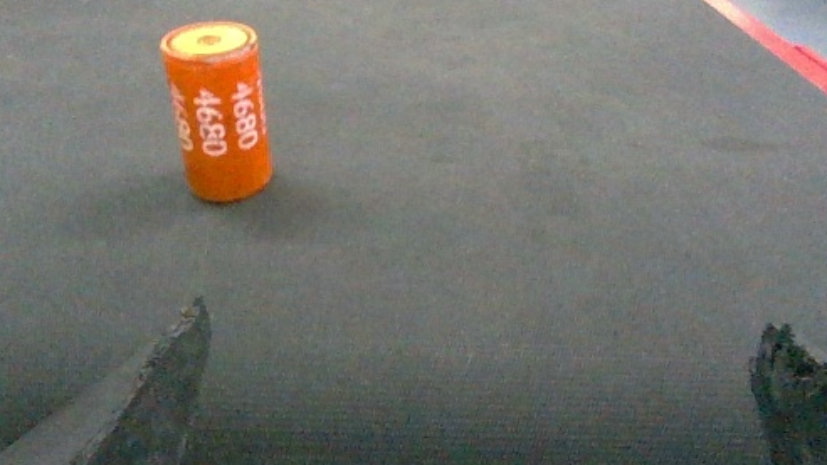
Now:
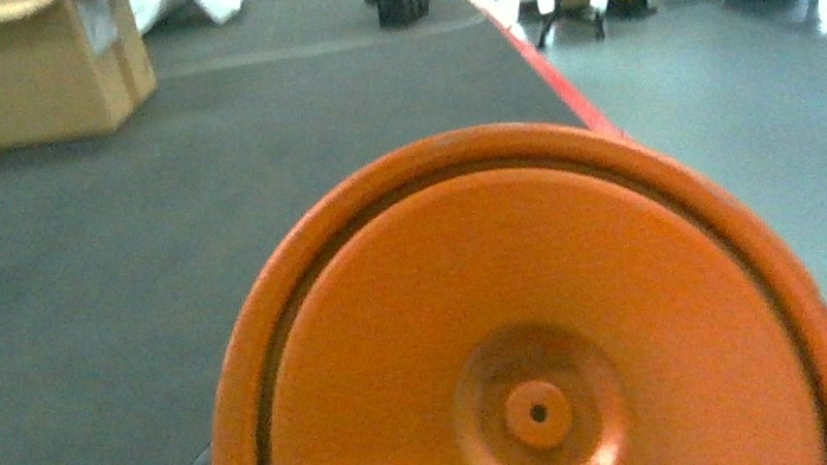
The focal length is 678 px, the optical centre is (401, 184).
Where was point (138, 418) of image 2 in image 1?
[108, 81]
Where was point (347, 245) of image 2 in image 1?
moved
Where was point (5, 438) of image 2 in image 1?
out of view
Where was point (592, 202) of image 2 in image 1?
moved
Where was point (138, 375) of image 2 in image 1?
[117, 54]
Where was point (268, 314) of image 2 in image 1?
moved
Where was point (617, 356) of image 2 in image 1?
out of view
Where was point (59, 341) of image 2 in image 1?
[39, 23]
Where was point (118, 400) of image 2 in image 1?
[90, 67]
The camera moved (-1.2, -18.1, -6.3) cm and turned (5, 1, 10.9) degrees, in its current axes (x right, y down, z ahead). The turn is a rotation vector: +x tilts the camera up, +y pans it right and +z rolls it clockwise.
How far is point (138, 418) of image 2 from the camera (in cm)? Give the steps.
In image 1: (108, 81)
Lens distortion: small
With the camera's turn undone = (108, 81) rotated by (-5, -1, -10.9) degrees = (87, 198)
Shift in y = 198 - 418 = -220 px
Pixels from centre = 198 - 184 = 14 px
Depth = (focal length * move down - pixels from centre * move ahead) / shift = (678 * (-18.1) - 14 * (-6.3)) / (-220) = (-12271.8 - (-88.2)) / (-220) = -12183.6 / (-220) = 55.4 cm
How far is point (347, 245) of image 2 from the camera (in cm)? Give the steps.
In image 1: it moved, so can't triangulate
Depth ~ 7.5 cm
